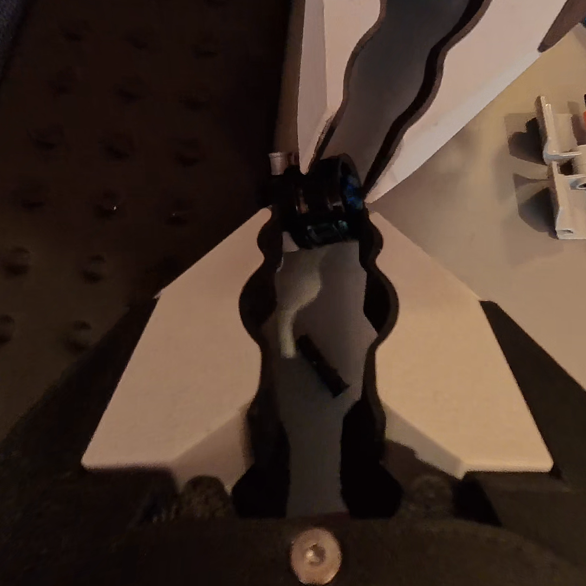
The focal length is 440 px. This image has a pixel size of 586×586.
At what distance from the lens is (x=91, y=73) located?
15.3cm

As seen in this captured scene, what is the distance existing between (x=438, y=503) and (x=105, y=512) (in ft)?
0.14

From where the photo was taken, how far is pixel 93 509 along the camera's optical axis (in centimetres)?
6.2

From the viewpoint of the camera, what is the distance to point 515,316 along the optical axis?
0.531 feet

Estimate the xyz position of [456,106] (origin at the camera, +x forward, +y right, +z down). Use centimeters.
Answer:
(11.7, 4.7, -5.4)

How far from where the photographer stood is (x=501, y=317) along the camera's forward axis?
0.09 meters

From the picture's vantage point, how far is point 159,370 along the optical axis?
0.262 feet

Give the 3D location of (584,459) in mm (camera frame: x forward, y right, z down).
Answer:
(63, 43, 24)

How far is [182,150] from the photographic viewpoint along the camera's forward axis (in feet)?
0.49

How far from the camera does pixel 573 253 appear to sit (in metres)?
0.17

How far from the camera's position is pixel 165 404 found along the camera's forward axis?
74 millimetres

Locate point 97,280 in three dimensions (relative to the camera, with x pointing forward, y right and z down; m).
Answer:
(0.143, -0.061, -0.005)

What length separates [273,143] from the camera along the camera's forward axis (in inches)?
6.16
